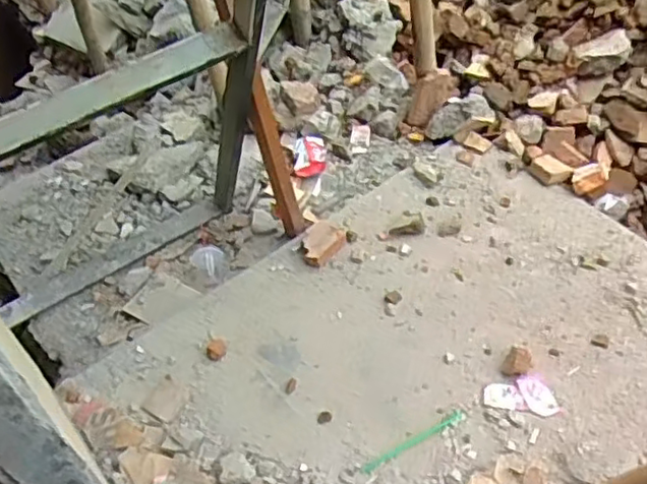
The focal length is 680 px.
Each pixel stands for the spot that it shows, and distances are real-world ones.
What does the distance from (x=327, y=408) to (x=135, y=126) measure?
127.7 cm

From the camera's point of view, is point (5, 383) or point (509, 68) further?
point (509, 68)

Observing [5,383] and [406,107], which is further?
[406,107]

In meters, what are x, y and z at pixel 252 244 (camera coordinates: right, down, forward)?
(-0.207, 0.007, 2.003)

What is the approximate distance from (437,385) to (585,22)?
135.4cm

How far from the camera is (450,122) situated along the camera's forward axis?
217.3 cm

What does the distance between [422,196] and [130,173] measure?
0.899 m

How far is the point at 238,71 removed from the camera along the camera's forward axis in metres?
1.577

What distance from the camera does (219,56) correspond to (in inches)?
52.28

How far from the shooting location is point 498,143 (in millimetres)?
2104

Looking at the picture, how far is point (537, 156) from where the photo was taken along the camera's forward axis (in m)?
2.046

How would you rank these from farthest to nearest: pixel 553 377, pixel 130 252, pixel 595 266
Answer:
pixel 130 252 → pixel 595 266 → pixel 553 377

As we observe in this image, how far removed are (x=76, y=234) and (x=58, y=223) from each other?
11.0 cm

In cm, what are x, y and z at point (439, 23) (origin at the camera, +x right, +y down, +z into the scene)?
(39.9, -74.7, 234.5)

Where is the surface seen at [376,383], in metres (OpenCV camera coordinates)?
(0.124, 0.328, 1.585)

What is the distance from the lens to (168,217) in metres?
2.088

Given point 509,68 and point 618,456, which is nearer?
point 618,456

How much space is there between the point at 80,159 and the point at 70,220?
12.44 inches

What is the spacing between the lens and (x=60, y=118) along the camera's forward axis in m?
1.204

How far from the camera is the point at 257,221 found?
6.662 feet

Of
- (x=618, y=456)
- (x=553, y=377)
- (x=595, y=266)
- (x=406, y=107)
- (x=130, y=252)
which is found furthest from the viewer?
(x=406, y=107)

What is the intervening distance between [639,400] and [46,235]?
1.710m

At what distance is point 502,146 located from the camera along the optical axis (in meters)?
2.100
